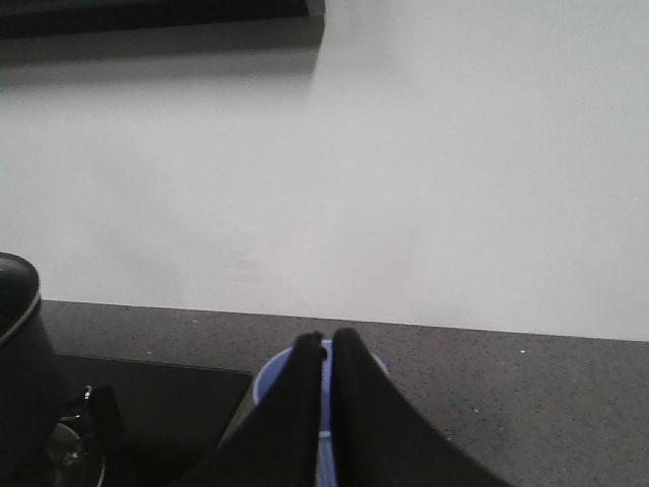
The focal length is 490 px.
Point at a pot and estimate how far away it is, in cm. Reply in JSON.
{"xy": [32, 385], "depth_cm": 32.2}
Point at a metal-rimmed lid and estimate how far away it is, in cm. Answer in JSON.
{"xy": [18, 276], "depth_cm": 36.0}
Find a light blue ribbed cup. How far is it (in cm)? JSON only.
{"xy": [271, 365], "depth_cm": 32.3}
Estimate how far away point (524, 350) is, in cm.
48.1
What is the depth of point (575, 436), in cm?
38.5
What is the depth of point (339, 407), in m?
0.091
